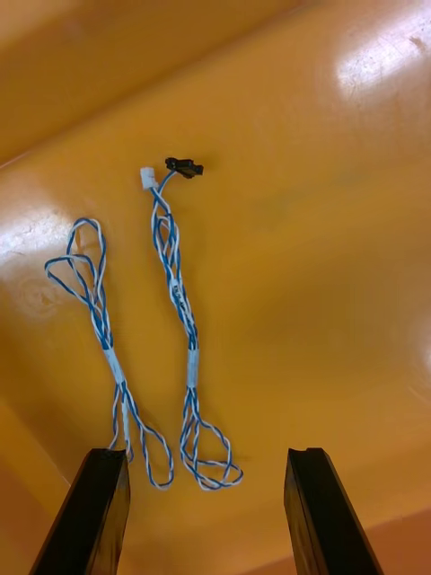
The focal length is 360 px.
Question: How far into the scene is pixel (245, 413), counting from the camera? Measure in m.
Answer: 0.184

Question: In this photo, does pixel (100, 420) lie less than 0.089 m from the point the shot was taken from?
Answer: no

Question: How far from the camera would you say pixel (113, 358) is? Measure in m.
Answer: 0.166

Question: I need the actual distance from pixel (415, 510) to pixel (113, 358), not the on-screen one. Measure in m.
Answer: 0.199

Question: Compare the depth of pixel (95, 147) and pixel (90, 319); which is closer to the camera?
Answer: pixel (95, 147)

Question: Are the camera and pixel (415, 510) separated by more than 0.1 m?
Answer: yes

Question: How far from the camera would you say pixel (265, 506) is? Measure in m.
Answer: 0.204

